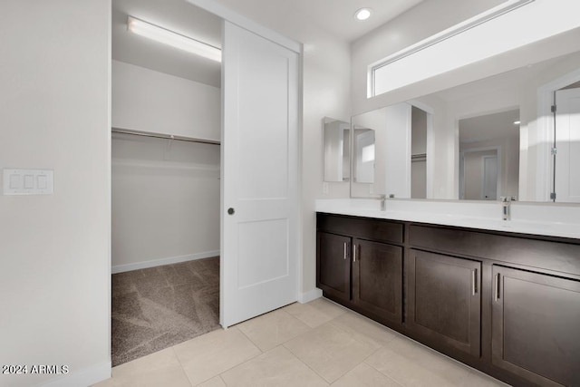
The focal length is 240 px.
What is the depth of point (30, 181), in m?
1.223
